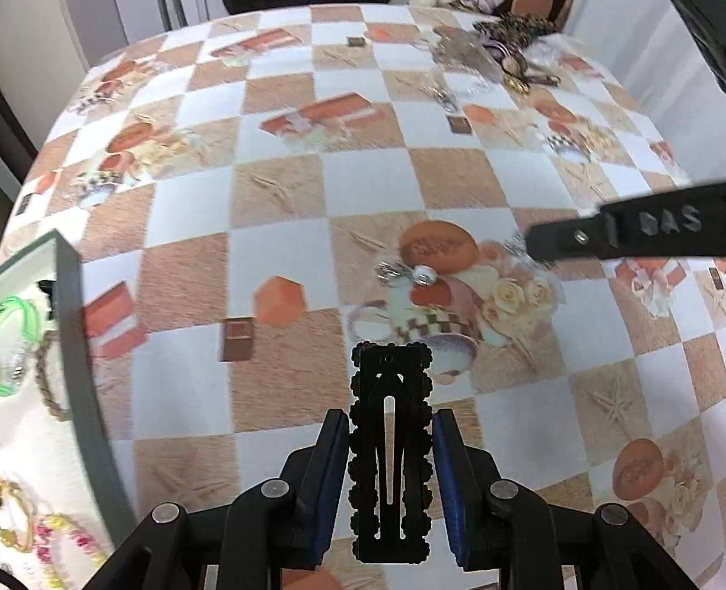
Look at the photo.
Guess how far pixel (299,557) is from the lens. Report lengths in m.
Pixel (299,557) sits about 0.062 metres away.
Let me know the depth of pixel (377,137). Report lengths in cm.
About 27.3 centimetres from the camera.
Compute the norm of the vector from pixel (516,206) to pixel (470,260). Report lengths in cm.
approx 6.8 centimetres
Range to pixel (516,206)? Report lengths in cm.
Somewhere near 25.2 centimetres.
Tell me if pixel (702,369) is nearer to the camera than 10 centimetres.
No.
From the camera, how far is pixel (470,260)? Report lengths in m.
It's roughly 0.228 metres from the lens.
